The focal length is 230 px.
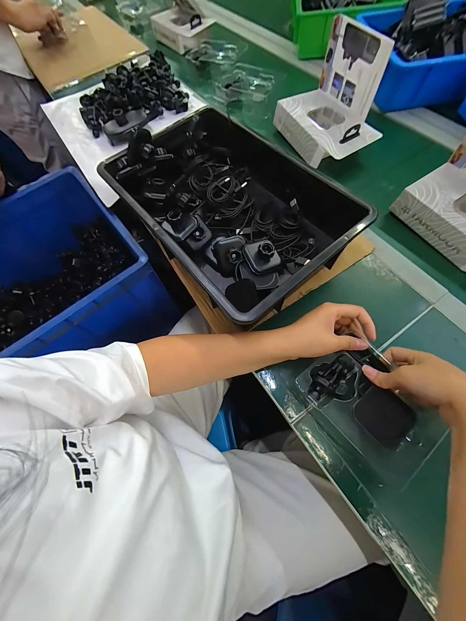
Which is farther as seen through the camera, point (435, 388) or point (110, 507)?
point (435, 388)

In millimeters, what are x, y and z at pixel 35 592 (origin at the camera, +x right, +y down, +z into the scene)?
(-124, 176, 145)

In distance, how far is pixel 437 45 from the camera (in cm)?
53.6

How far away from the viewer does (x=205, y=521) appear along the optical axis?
279 mm

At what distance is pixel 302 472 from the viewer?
41.9 centimetres

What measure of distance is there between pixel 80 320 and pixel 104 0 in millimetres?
1587

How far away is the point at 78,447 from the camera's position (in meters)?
0.215

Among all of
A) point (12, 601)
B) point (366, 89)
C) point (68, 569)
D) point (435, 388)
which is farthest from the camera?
point (366, 89)

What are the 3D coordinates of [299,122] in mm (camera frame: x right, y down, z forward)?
(149, -420, 517)

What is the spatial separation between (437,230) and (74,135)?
3.029 ft

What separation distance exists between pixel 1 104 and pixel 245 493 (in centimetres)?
138.0

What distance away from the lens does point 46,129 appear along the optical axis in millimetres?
889

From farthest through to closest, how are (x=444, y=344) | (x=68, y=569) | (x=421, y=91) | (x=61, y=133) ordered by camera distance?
(x=61, y=133)
(x=421, y=91)
(x=444, y=344)
(x=68, y=569)

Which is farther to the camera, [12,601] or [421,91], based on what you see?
[421,91]

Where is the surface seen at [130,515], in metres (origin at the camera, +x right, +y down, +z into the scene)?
(-0.090, 0.179, 0.202)

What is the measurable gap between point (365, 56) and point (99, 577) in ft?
2.651

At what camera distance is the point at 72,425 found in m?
0.218

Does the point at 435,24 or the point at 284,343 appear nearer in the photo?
the point at 284,343

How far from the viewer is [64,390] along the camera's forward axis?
0.215 m

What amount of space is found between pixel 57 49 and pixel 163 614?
153.1cm

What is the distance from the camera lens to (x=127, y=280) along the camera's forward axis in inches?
19.32

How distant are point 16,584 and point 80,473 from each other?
0.205 ft

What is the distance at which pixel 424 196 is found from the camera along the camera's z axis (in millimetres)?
404
